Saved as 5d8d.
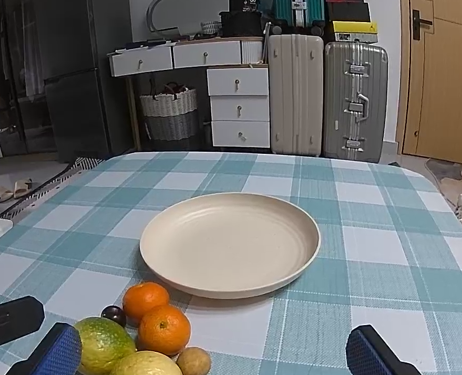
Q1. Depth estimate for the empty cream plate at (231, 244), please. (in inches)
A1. 14.8

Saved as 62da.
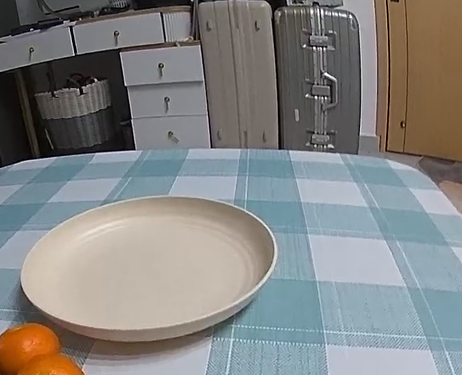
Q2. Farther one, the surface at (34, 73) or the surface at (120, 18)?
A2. surface at (34, 73)

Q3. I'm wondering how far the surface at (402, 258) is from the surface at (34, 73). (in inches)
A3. 82.6

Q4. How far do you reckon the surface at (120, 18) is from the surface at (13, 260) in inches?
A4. 62.9

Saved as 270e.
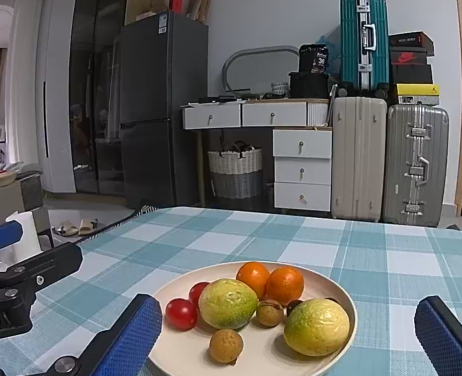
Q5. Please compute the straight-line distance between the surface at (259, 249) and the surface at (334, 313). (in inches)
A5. 9.5

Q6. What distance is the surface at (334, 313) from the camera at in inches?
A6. 8.6

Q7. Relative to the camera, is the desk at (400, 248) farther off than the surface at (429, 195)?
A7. No

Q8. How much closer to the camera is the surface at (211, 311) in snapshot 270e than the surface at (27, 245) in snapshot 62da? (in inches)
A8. 5.3

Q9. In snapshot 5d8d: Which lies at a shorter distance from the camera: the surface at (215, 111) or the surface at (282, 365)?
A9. surface at (282, 365)

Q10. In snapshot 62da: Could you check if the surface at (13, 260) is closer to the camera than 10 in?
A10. No

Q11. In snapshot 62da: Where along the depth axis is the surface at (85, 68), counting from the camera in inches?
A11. 76.9

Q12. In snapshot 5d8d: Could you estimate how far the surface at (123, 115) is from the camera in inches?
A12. 86.2

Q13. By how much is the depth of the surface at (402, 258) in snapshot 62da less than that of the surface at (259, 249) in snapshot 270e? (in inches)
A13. 3.7

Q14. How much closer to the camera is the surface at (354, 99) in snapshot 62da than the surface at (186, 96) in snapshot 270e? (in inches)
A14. 17.9

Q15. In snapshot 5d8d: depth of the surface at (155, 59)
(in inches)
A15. 72.6

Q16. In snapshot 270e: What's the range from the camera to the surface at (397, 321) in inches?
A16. 10.0

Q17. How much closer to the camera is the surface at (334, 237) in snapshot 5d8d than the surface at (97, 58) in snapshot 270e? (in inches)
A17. 82.8

